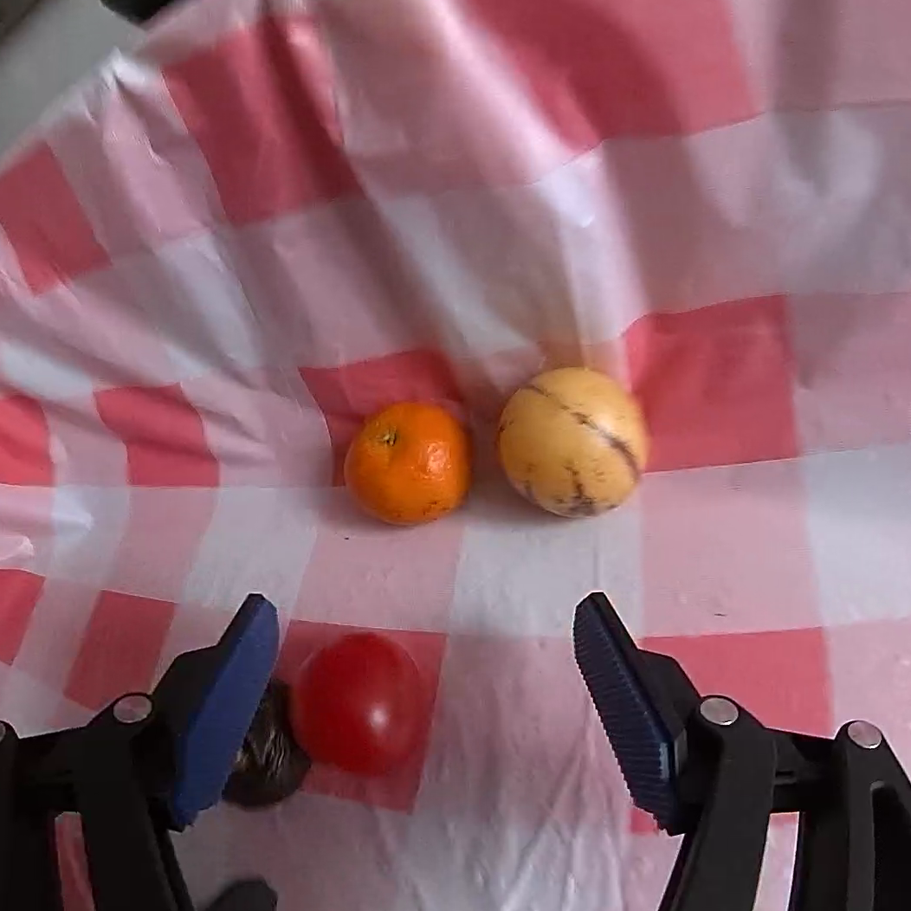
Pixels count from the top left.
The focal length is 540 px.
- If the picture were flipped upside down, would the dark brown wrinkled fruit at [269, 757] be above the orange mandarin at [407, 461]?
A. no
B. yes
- B. yes
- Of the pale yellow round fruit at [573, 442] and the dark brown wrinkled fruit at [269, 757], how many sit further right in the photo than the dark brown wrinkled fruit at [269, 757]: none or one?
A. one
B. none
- A. one
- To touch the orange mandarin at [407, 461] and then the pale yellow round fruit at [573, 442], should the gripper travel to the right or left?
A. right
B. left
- A. right
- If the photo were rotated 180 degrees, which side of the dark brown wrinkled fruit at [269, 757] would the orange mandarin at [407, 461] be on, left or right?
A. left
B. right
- A. left
